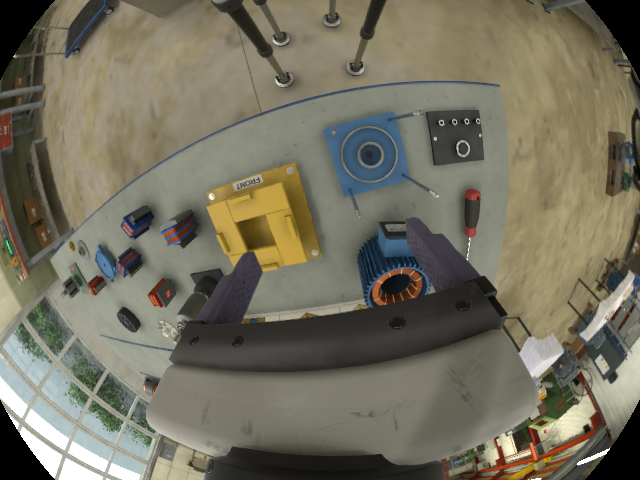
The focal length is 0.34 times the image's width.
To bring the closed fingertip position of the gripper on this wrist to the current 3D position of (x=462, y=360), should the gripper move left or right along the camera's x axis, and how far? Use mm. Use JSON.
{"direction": "right", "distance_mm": 26}

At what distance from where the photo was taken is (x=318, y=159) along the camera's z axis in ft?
1.16

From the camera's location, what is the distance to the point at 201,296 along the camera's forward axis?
41.6 cm

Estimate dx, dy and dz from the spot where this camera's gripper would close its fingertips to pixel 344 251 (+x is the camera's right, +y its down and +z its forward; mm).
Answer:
(43, 18, 281)

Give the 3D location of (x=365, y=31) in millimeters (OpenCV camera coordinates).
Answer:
(145, -662, 445)

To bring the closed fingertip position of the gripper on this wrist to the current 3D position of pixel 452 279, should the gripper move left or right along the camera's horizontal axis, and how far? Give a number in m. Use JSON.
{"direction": "right", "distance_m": 0.049}

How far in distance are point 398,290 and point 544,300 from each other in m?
3.04

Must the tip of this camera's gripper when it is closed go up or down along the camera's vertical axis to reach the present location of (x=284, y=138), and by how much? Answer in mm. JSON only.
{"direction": "up", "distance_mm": 179}

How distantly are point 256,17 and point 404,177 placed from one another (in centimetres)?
129.6

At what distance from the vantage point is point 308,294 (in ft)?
1.61

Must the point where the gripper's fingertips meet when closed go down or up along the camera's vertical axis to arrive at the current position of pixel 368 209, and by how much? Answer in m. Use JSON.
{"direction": "up", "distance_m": 0.062}

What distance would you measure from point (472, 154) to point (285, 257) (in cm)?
40.8

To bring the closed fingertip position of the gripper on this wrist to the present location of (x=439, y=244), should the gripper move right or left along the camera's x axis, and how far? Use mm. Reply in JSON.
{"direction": "right", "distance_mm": 56}

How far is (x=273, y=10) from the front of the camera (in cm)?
68.3

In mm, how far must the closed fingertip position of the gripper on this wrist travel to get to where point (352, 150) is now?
242

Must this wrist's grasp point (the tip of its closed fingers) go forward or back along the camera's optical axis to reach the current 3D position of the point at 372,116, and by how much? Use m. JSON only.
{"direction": "forward", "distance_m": 0.152}

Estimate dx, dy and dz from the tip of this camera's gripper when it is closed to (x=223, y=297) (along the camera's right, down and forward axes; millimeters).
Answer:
(-61, 27, -42)

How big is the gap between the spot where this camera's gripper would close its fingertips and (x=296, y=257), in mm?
236

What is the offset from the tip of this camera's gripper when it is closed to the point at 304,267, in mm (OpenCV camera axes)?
(-40, 53, 303)

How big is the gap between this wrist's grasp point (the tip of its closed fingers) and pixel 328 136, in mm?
245
